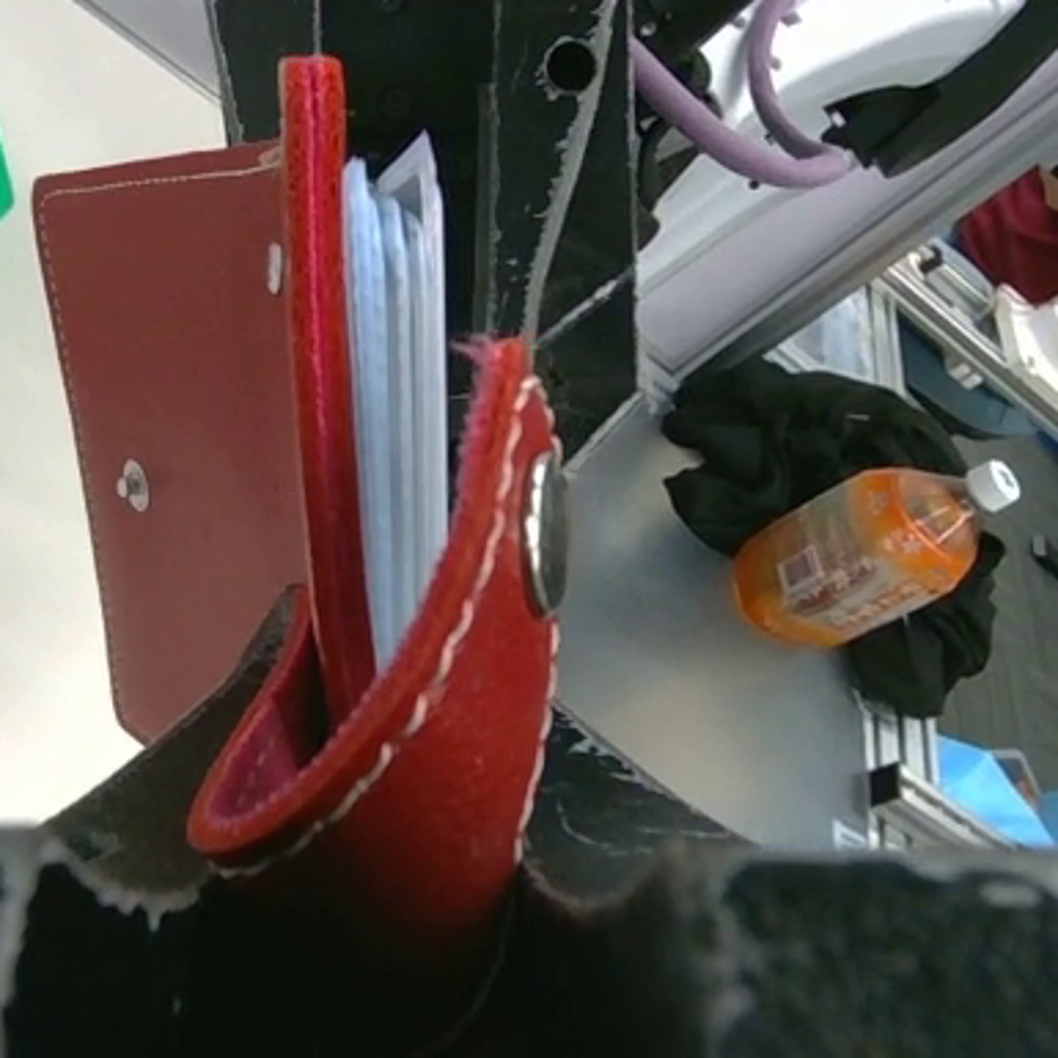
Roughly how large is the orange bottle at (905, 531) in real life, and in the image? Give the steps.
True span ~ 20.7 cm
Edge pixels: (745, 617), (1011, 475)
Apparent span = sqrt((1011 - 745)**2 + (617 - 475)**2) = 302 px
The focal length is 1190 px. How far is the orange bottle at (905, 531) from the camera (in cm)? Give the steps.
Depth = focal length * true span / apparent span = 1190 * 20.7 / 302 = 81.6 cm
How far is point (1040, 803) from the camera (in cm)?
229.2
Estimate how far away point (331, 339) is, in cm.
10.7
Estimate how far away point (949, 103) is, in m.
0.482
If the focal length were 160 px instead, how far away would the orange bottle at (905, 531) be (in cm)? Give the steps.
Depth = focal length * true span / apparent span = 160 * 20.7 / 302 = 11.0 cm
